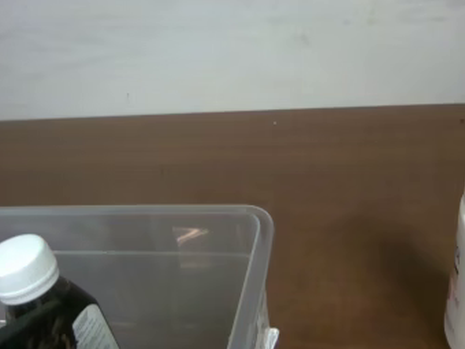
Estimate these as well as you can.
Destination is the container at 170,262. Moving the dark bottle there: closer to the camera or farther from the camera? farther
In the wrist camera image, does the dark bottle need to be moved right or left to be at the container at 170,262? right
